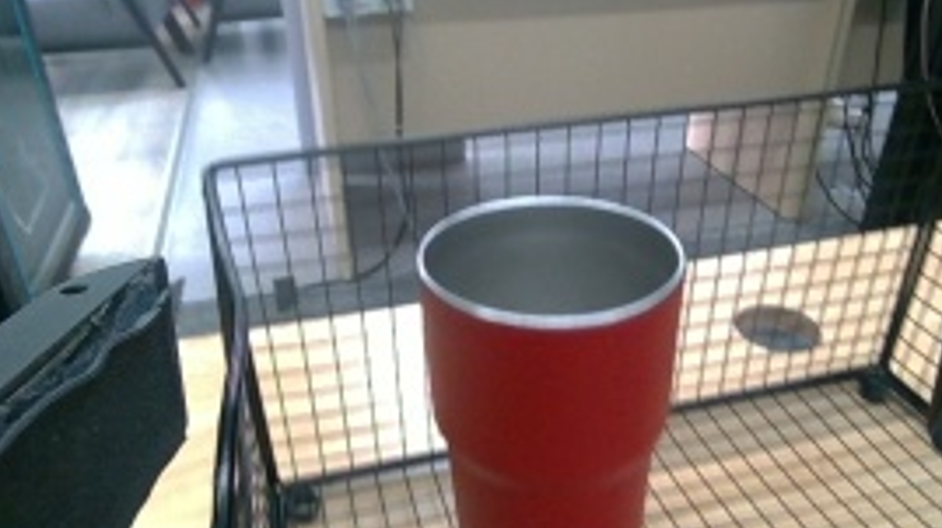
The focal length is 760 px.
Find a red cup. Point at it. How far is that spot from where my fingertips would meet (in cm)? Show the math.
Where the fingertips would meet: at (544, 286), depth ≈ 11.2 cm
Red cup: at (551, 270), depth ≈ 28.2 cm
Ahead = object depth - fingertip depth = 28.2 - 11.2 = 17.0 cm
Right of the fingertips ≈ 1.8 cm
Down from the fingertips ≈ -0.3 cm
Straight-line distance = √(ahead² + right² + down²) = √(17.0² + 1.8² + (-0.3)²) = 17.1 cm
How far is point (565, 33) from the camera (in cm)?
158.4
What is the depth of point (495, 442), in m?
0.236
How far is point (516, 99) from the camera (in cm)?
162.8
